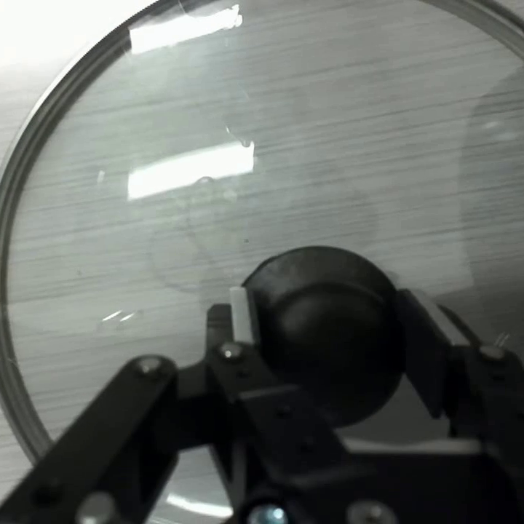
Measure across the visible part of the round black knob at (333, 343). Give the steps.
Real size ≈ 5.6 cm
Edge pixels: (310, 246), (352, 423)
Size in pixels = √((352 − 310)² + (423 − 246)²) = 182 px
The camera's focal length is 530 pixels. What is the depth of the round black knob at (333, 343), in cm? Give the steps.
Distance = focal length × real size ÷ size in pixels = 530 × 5.6 ÷ 182 = 16.3 cm
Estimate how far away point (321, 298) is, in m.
0.159
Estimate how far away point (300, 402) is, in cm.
10.0
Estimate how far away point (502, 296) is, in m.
0.208
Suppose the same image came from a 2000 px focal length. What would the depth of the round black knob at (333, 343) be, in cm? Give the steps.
Distance = focal length × real size ÷ size in pixels = 2000 × 5.6 ÷ 182 = 61.5 cm
